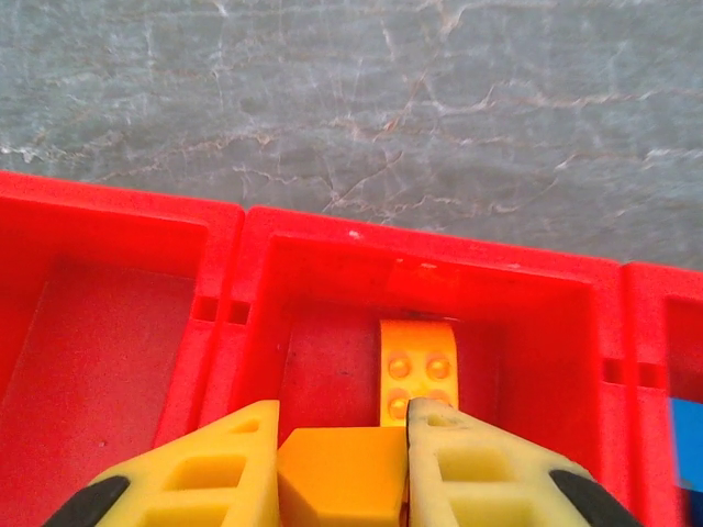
**Question:** Find out if the point at (655, 25) is farther than 64 centimetres from the camera
Reply YES or NO.
**Answer:** NO

**Question:** Quick sanity check: the point at (40, 213) more than 8 centimetres out from the camera? Reply YES or NO.
**Answer:** YES

**Question:** What depth does the camera see the point at (640, 204) at? Answer in a sentence.
**Answer:** In camera coordinates, the point at (640, 204) has a depth of 22.7 centimetres.

**Question:** Which is nearer to the camera, would you say: the point at (274, 223) or the point at (55, 342)? Answer in a sentence.
**Answer:** Comparing how far the point at (274, 223) and the point at (55, 342) are from the camera, the nearer is the point at (274, 223).

**Question:** Distance of the point at (554, 477) from the lens? Answer in a sentence.
**Answer:** The camera is separated from the point at (554, 477) by 6.1 centimetres.

**Question:** How much distance separates the camera from the point at (334, 87)? Answer in a sentence.
**Answer:** The estimated depth of the point at (334, 87) from the camera is 24.4 centimetres.

**Question:** Give the 3D distance separating the point at (40, 213) and the point at (274, 223). Answer in a sentence.
**Answer:** Between the point at (40, 213) and the point at (274, 223), the distance is 8.0 centimetres.

